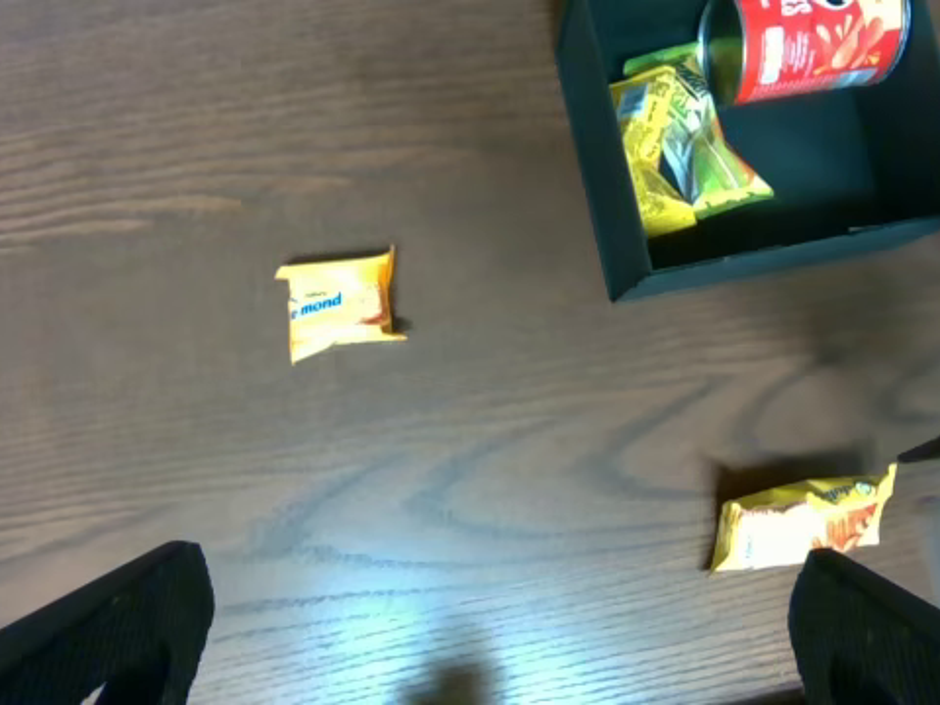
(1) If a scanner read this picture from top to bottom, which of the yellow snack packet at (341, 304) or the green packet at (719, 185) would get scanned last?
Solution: The yellow snack packet.
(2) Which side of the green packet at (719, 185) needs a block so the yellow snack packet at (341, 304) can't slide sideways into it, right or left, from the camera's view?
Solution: Left.
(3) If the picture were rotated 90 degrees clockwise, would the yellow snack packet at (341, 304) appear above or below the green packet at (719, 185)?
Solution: Above.
